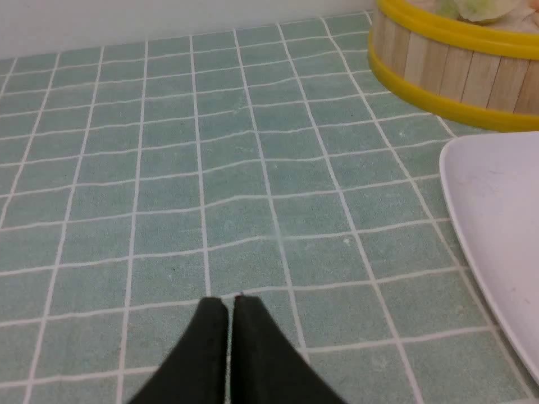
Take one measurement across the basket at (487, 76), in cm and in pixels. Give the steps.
Real size ≈ 7.0 cm
Opposite edges: (463, 123), (484, 26)
Apparent size = √((484 - 463)² + (123 - 26)²) = 99 px
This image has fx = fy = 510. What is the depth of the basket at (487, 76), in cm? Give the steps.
Depth = focal length × real size / apparent size = 510 × 7.0 / 99 = 36.1 cm
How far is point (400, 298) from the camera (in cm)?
27.7
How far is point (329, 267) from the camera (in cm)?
29.7
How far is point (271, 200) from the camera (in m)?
0.345
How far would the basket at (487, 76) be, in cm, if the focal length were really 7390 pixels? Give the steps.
Depth = focal length × real size / apparent size = 7390 × 7.0 / 99 = 522.5 cm
